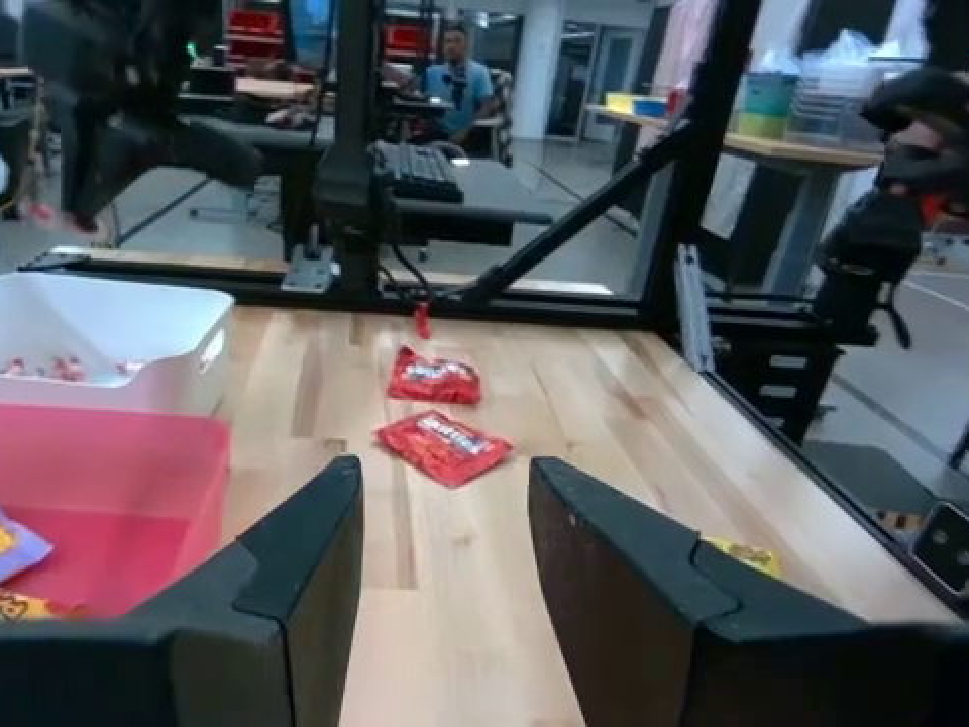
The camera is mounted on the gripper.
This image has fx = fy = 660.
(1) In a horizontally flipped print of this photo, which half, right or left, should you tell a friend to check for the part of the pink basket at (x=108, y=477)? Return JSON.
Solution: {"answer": "right"}
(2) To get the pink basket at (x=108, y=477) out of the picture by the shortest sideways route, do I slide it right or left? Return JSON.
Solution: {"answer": "left"}
